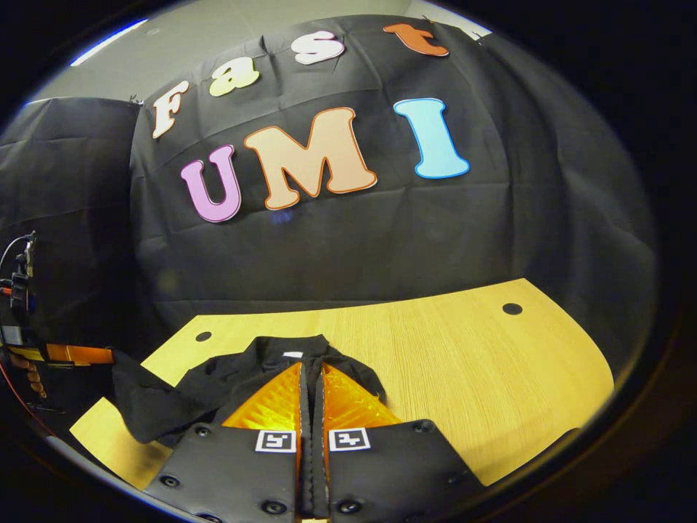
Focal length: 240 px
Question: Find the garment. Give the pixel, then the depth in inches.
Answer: x=223, y=378, 15.0 inches

